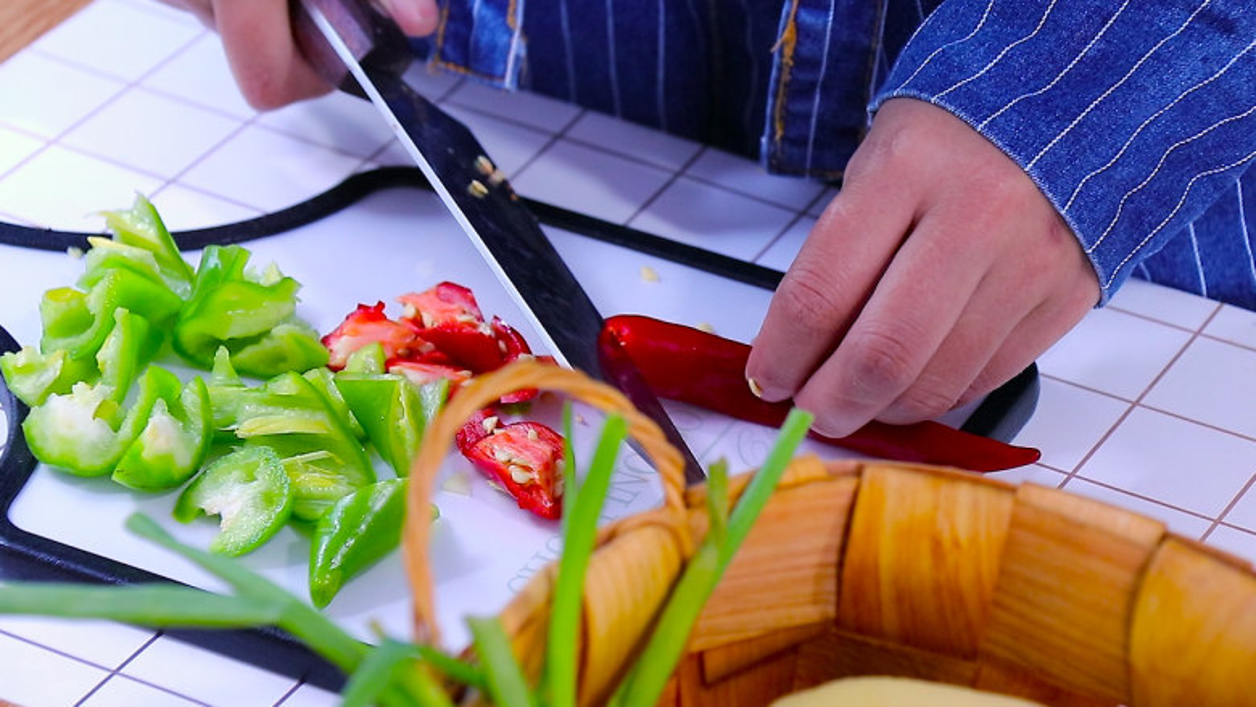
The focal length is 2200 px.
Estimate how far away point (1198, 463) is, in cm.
71.3
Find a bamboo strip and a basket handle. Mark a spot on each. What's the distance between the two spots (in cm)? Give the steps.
Bamboo strip: pixel (923, 558), depth ≈ 51.4 cm
Basket handle: pixel (474, 405), depth ≈ 45.5 cm
Offset in the image plane ≈ 10.8 cm
Depth offset = 51.4 - 45.5 = 5.9 cm
Straight-line distance = √(offset in the image plane² + depth offset²) = √(10.8² + 5.9²) = 12.3 cm
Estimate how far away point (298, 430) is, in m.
0.669
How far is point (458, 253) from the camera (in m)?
0.797
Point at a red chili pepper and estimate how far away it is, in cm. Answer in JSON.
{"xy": [731, 395], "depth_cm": 71.0}
